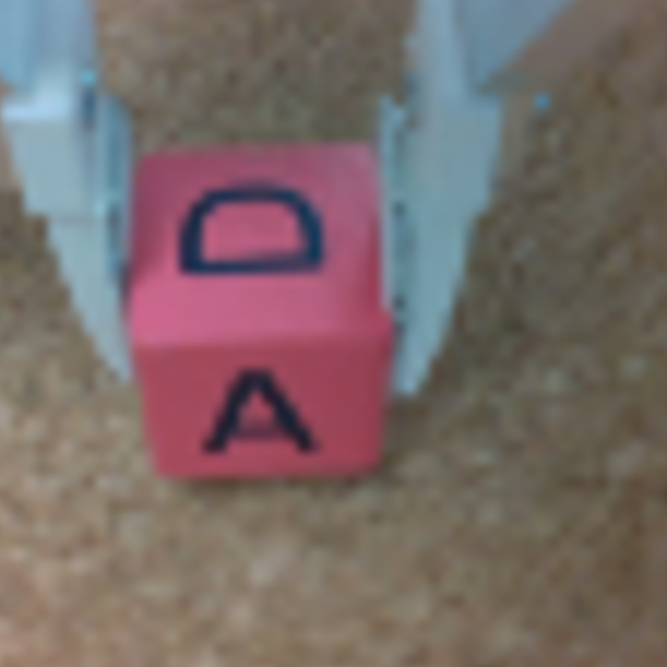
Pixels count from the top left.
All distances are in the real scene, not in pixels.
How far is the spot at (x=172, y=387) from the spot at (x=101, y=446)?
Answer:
approximately 31 mm
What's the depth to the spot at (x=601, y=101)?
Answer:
approximately 244 mm
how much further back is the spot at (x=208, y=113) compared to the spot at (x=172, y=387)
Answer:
approximately 64 mm
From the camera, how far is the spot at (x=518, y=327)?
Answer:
approximately 218 mm
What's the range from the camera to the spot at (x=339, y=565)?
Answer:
approximately 198 mm
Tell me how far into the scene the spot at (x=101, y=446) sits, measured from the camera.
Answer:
approximately 214 mm
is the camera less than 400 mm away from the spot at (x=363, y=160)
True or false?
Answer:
true
